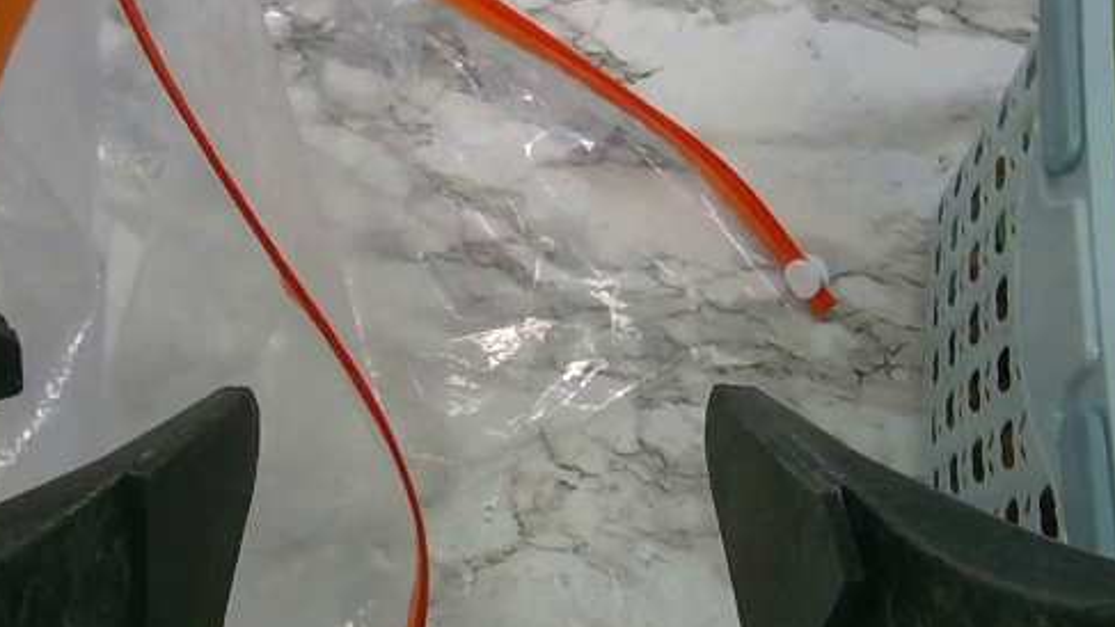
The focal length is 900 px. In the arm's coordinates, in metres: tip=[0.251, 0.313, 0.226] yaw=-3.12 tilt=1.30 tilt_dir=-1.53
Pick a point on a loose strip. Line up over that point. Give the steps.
Loose strip: pixel (580, 69)
Where the gripper would land: (542, 566)
Offset right in the picture: about 0.023 m
Offset up in the picture: about 0.220 m
Picture right, in the arm's axes = (cos(yaw), sin(yaw)) = (cos(-3.12), sin(-3.12)) = (-1.000, -0.022)
Picture up, in the arm's axes = (-sin(yaw), cos(yaw)) = (0.022, -1.000)
Move = offset right * picture right + offset up * picture up = 0.023 * (-1.000, -0.022) + 0.220 * (0.022, -1.000) = (-0.018, -0.221) m
New position = tip + move = (0.251, 0.313) + (-0.018, -0.221) = (0.233, 0.092) m
Length of the move = sqrt((-0.018)^2 + (-0.221)^2) = 0.222 m
Already lined up (within 0.02 m)? 0.222 >= 0.02, so no
